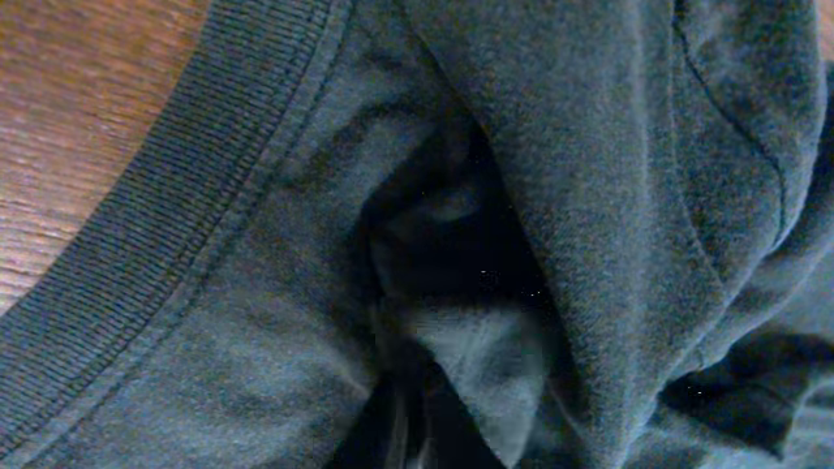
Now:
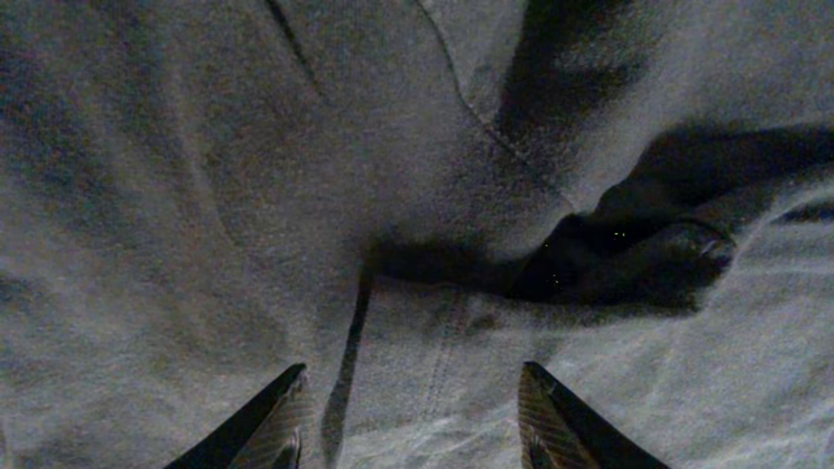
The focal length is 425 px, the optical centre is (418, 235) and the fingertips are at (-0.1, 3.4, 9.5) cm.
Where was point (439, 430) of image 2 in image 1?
out of view
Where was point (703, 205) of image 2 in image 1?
[760, 378]
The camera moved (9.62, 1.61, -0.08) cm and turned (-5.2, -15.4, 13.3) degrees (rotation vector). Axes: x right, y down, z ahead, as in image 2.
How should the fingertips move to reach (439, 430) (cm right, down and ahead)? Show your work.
Match in image 1: out of view, so can't triangulate
Depth by eye ~ 13.1 cm
Right of the camera = (x - centre x) * depth / focal length = (439 - 418) * 13.1 / 425 = 0.6 cm
Down from the camera = (y - centre y) * depth / focal length = (430 - 235) * 13.1 / 425 = 6.0 cm
Offset = (right, down, depth) - fingertips = (0.6, 6.0, 13.1) - (-0.1, 3.4, 9.5) = (0.7, 2.6, 3.6) cm
Would the fingertips close on that exact spot? no
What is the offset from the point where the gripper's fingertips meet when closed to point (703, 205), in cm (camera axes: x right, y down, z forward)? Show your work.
Match in image 1: (760, 378)
Lens distortion: small
Corrected for the turn = (760, 378) rotated by (5.2, 15.4, -13.3) degrees = (1026, 254)
Parallax in x = 1026 - 703 = 323 px
Pixels from centre = 1026 - 418 = 608 px
Depth = (focal length * move right - pixels from centre * move ahead) / parallax = (425 * 9.62 - 608 * (-0.08)) / 323 = (4088.5 - (-48.64)) / 323 = 4137.14 / 323 = 12.8 cm
Right of the camera = (x - centre x) * depth / focal length = (703 - 418) * 12.8 / 425 = 8.6 cm
Down from the camera = (y - centre y) * depth / focal length = (205 - 235) * 12.8 / 425 = -0.9 cm
Offset = (right, down, depth) - fingertips = (8.6, -0.9, 12.8) - (-0.1, 3.4, 9.5) = (8.7, -4.3, 3.3) cm
Would the fingertips close on that exact spot? no
